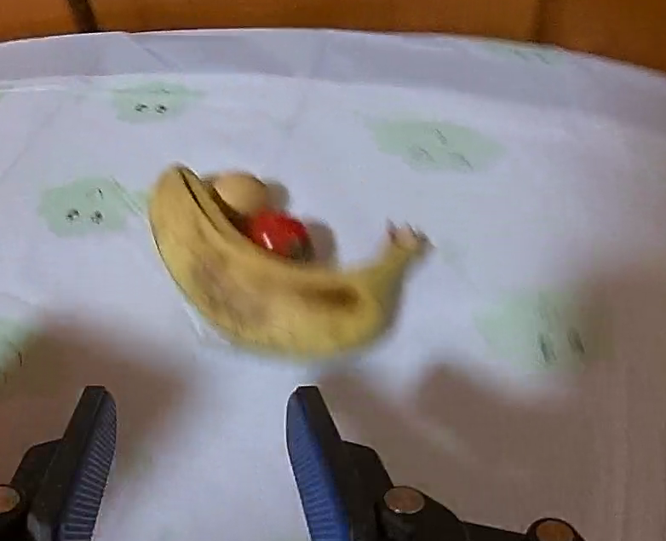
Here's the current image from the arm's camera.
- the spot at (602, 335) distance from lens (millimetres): 210
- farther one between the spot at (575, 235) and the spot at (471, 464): spot at (575, 235)
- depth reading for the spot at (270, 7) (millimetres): 368
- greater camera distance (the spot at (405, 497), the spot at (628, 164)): spot at (628, 164)
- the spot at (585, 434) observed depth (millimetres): 184
